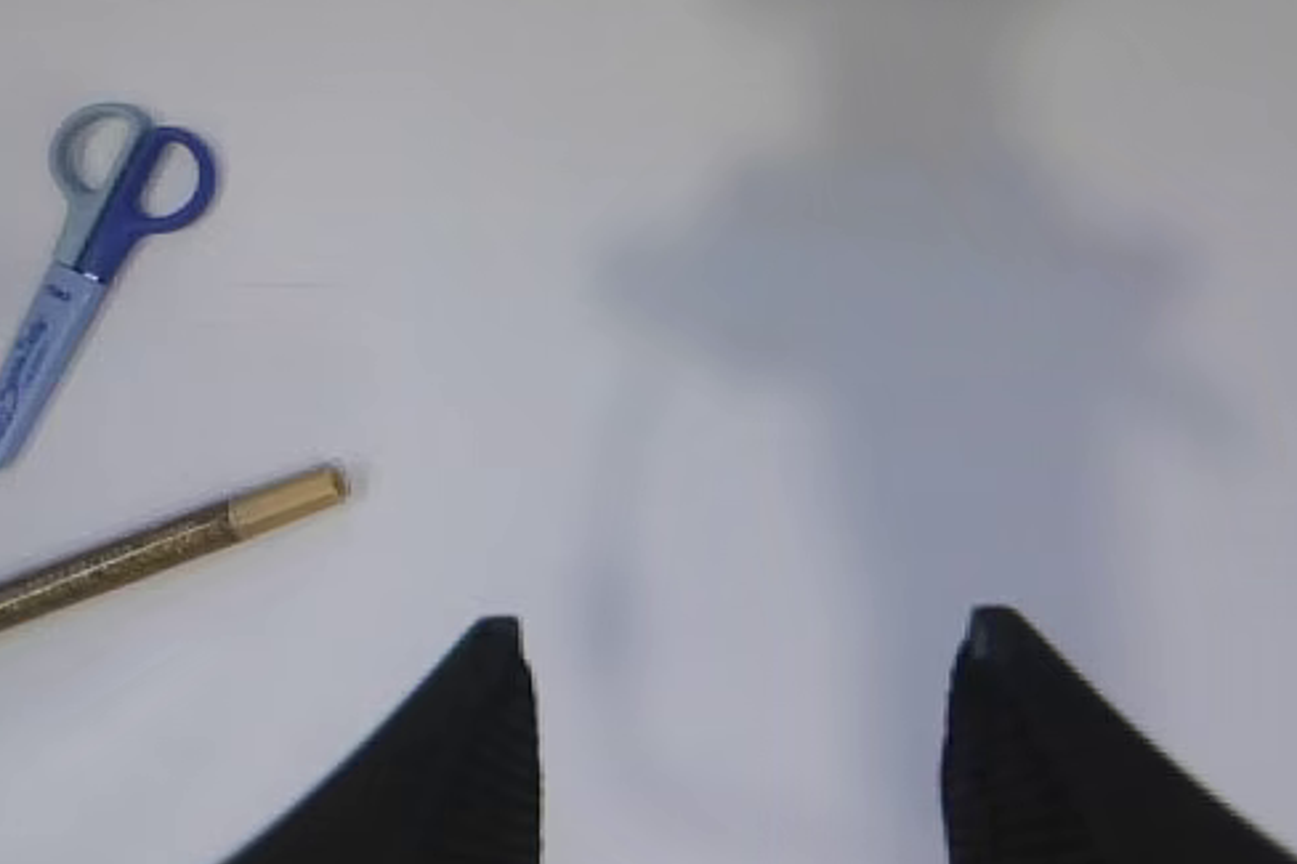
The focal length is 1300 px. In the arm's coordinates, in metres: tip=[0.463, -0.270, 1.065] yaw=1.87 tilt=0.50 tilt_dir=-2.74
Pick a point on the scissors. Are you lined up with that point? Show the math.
Scissors: at (107, 224)
Spot straight below the gripper: (770, 517)
Gap right in the image ≈ -0.210 m
Gap up in the image ≈ 0.095 m
Image right, in the arm's axes = (cos(yaw), sin(yaw)) = (cos(1.87), sin(1.87)) = (-0.295, 0.956)
Image up, in the arm's axes = (-sin(yaw), cos(yaw)) = (-0.956, -0.295)
Move = gap right × image right + gap up × image up = -0.210 × (-0.295, 0.956) + 0.095 × (-0.956, -0.295) = (-0.029, -0.229) m
Goal = tip + move = (0.463, -0.270) + (-0.029, -0.229) = (0.434, -0.499) m
Length of the move = √((-0.029)² + (-0.229)²) = 0.231 m
Lined up (within 0.02 m)? 0.231 ≥ 0.02, so no
